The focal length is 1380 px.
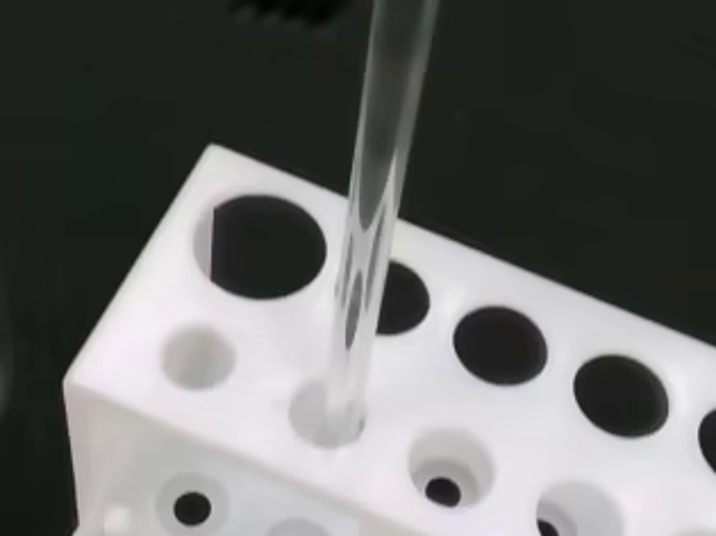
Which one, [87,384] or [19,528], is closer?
[87,384]

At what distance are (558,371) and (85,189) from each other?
17.9cm

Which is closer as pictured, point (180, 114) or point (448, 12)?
point (180, 114)

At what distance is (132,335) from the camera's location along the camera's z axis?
301 millimetres

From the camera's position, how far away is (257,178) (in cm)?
32.7

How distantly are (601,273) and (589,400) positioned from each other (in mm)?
117

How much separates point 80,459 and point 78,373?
0.038 meters

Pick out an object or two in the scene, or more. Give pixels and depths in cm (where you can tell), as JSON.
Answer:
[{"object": "clear glass rod", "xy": [383, 160]}, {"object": "white test tube rack", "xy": [587, 525], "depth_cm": 30.1}]

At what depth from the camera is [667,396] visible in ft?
1.014

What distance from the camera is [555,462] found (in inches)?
11.63

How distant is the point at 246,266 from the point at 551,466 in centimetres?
11.0

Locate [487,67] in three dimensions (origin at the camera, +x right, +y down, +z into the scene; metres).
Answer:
(0.044, -0.068, 0.466)

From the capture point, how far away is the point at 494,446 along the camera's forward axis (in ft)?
0.970

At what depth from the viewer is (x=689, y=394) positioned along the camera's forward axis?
307mm

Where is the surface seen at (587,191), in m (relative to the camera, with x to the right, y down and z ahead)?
(0.073, -0.024, 0.442)

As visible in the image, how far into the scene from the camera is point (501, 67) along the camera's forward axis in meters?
0.467

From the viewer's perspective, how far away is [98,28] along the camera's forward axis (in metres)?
0.458

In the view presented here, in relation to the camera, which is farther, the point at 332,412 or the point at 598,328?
the point at 598,328
